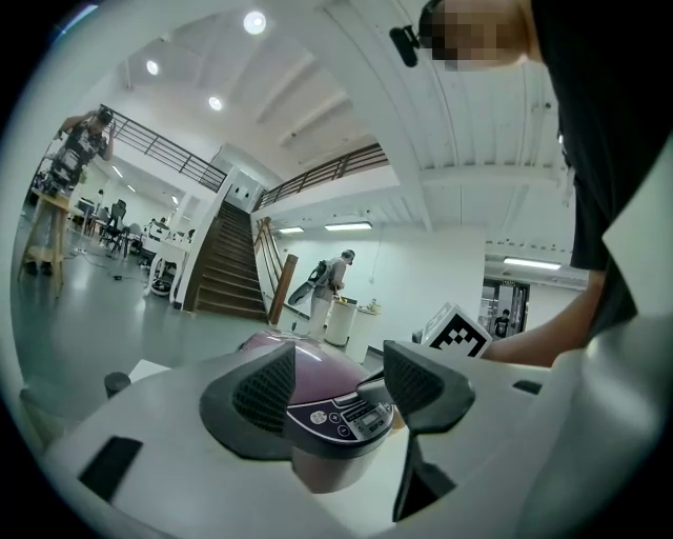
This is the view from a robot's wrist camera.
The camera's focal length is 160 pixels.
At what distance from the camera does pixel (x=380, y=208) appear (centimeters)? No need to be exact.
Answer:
The z-distance from the camera to pixel (x=380, y=208) is 287 cm.
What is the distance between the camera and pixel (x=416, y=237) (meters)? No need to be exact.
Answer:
From where the picture was taken, pixel (x=416, y=237) is about 2.80 m away.
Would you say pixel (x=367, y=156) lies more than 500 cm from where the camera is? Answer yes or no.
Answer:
no
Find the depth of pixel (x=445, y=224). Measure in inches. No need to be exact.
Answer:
The distance between the lens and pixel (x=445, y=224) is 99 in.
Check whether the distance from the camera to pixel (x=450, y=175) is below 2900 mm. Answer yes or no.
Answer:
yes
